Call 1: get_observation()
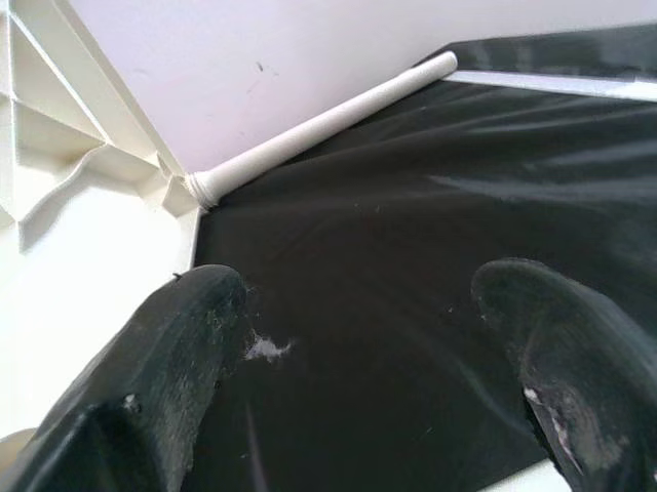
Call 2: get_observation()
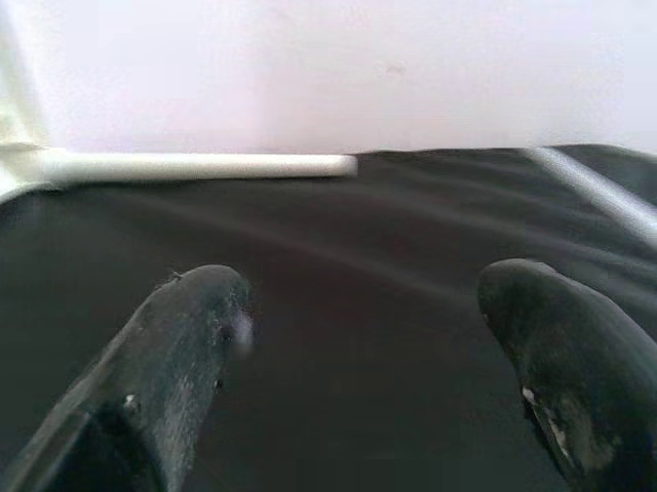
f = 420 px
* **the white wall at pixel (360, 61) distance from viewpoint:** 58.2 centimetres
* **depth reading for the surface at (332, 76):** 58.9 centimetres
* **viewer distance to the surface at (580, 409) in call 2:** 6.5 centimetres
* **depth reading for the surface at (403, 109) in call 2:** 60.2 centimetres
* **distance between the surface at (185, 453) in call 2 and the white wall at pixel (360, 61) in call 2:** 59.1 centimetres
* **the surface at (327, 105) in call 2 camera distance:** 60.2 centimetres
